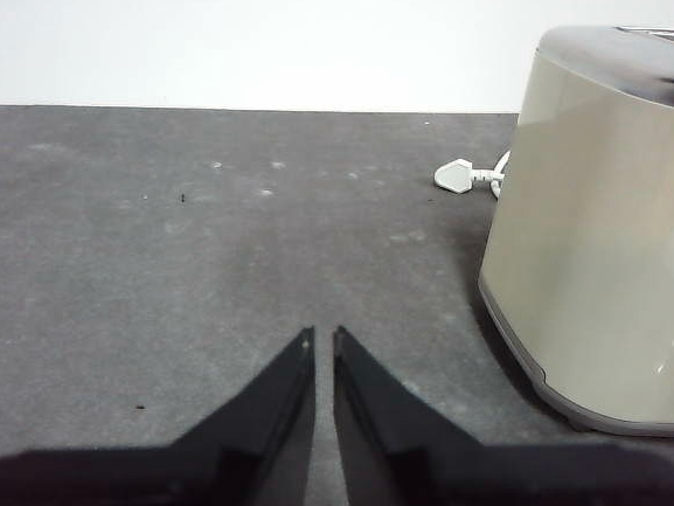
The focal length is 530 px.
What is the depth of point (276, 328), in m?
0.334
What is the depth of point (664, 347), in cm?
23.2
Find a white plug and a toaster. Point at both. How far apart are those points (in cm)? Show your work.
White plug: at (456, 173), depth: about 53.3 cm
Toaster: at (596, 224), depth: about 23.4 cm
Gap in the image plane: about 6.0 cm
Depth gap = 53.3 - 23.4 = 29.9 cm
Straight-line distance = sqrt(gap in the image plane^2 + depth gap^2) = sqrt(6.0^2 + 29.9^2) = 30.5 cm
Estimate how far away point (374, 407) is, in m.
0.089
